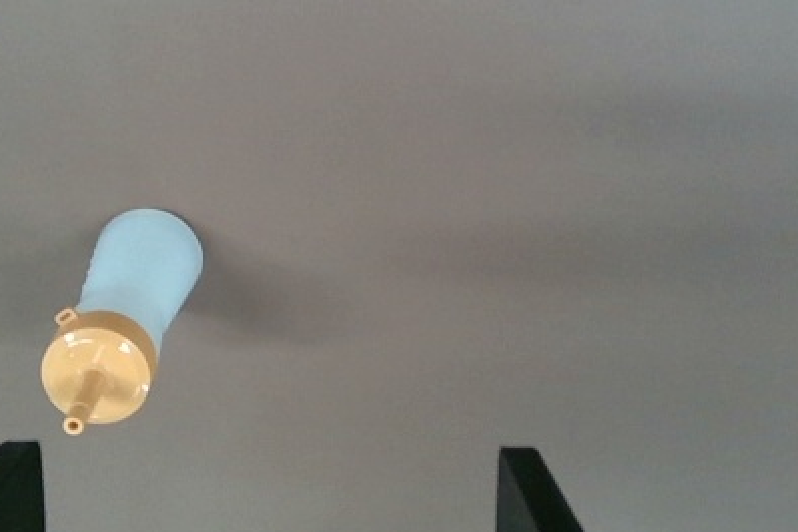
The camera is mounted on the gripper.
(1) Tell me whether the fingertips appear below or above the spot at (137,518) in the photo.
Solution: In the photo, the fingertips are above the spot at (137,518).
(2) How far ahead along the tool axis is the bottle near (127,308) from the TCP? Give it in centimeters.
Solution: 23.1 cm forward.
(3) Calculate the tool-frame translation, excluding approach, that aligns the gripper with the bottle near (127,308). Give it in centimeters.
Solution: Go 8.9 cm left and 3.2 cm down.
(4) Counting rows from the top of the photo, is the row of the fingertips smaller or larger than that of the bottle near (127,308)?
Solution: The row number is larger for the fingertips.
